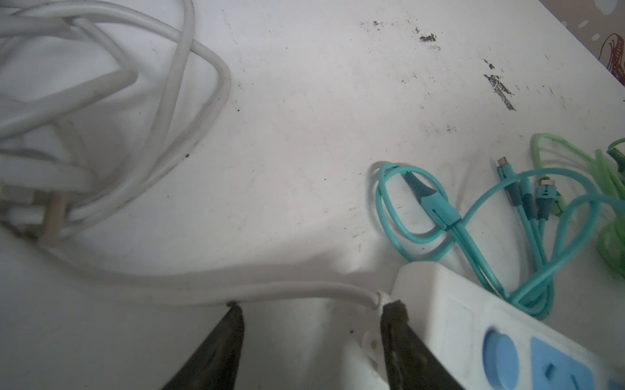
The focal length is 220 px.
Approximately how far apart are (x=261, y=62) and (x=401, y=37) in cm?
15.1

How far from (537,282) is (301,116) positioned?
0.18 metres

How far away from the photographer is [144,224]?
102 mm

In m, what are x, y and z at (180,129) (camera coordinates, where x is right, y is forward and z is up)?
(-0.074, 0.124, 0.032)

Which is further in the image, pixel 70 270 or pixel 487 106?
pixel 487 106

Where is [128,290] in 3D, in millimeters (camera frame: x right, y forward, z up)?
(-77, 92, -39)

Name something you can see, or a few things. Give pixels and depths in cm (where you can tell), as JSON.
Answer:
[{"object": "green cable", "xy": [575, 152]}, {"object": "white power strip", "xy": [474, 321], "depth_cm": 9.3}, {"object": "scuffed white table", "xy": [321, 101], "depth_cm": 15.9}, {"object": "looped teal multi-head charging cable", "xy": [439, 209]}]

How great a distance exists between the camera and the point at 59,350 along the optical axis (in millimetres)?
80

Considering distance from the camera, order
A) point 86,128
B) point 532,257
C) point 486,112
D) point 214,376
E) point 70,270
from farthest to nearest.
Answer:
point 486,112
point 532,257
point 86,128
point 70,270
point 214,376

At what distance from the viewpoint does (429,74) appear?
0.682ft

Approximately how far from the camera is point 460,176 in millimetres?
167

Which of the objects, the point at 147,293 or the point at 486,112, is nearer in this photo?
the point at 147,293

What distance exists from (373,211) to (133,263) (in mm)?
124

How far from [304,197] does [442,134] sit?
132 millimetres

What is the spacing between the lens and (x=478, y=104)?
0.21 m

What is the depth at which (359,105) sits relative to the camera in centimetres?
16.8

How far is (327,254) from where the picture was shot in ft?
0.39

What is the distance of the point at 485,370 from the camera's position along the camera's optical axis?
8.7cm
